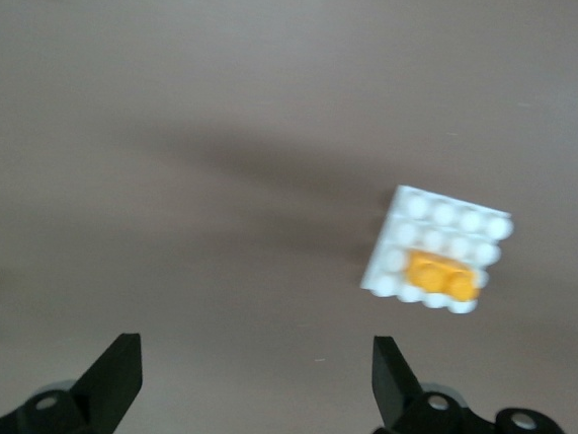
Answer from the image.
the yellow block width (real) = 0.039m.
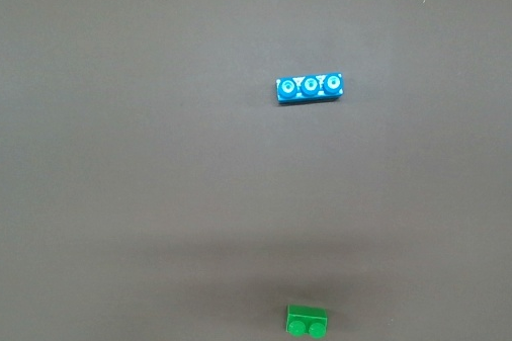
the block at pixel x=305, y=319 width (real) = 0.044m.
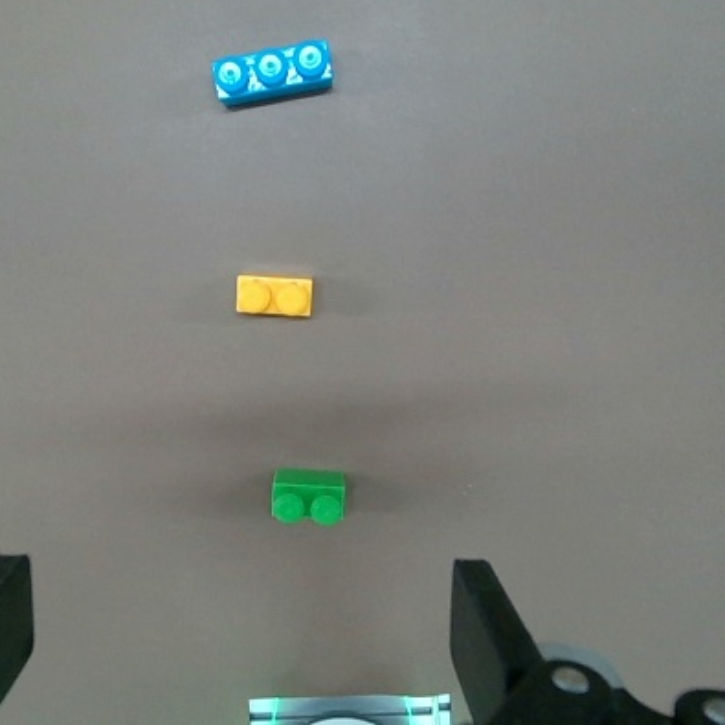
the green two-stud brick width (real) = 0.041m.
